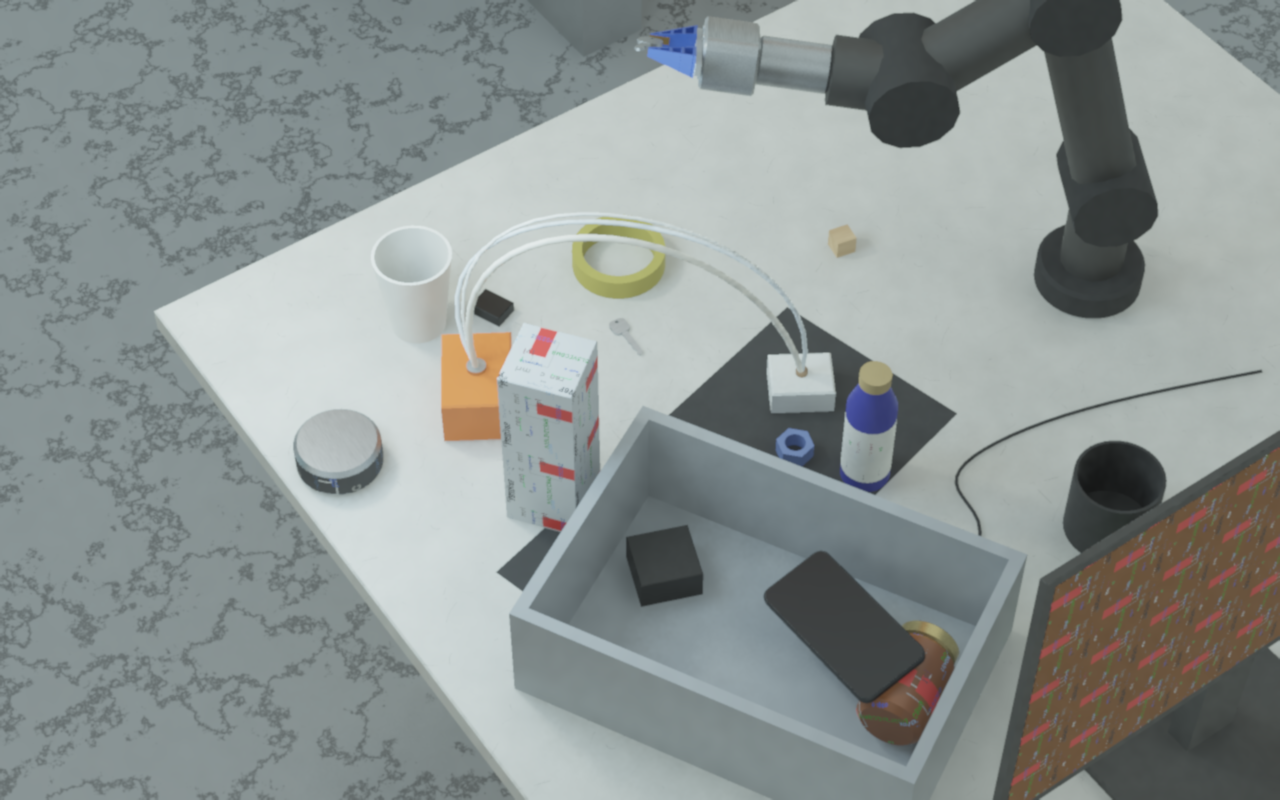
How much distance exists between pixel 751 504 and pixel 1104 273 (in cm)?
47.0

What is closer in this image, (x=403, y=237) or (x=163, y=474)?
(x=403, y=237)

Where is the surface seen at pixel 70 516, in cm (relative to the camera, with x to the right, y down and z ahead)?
(-75.9, 15.5, 330.8)

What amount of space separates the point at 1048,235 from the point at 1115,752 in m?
0.601

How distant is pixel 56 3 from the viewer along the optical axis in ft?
12.962

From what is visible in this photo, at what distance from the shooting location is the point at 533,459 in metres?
2.281

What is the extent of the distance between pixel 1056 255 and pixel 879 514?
0.447m

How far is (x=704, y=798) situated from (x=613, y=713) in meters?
0.109

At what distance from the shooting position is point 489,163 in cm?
266.7

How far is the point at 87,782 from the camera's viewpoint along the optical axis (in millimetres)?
3051

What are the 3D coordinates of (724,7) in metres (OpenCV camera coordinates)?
(0.134, -0.624, 3.943)

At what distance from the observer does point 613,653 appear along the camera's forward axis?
2.127 meters

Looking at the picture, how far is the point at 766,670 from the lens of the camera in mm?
2255

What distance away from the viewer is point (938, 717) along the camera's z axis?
6.845 ft

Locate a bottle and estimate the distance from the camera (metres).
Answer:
(869,429), 2.312 metres

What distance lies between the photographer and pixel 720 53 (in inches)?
86.86

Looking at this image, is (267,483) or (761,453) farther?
(267,483)

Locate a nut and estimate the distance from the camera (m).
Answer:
(798, 440), 2.417 m

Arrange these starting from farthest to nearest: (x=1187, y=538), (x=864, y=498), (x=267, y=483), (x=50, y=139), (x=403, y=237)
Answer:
(x=50, y=139)
(x=267, y=483)
(x=403, y=237)
(x=864, y=498)
(x=1187, y=538)
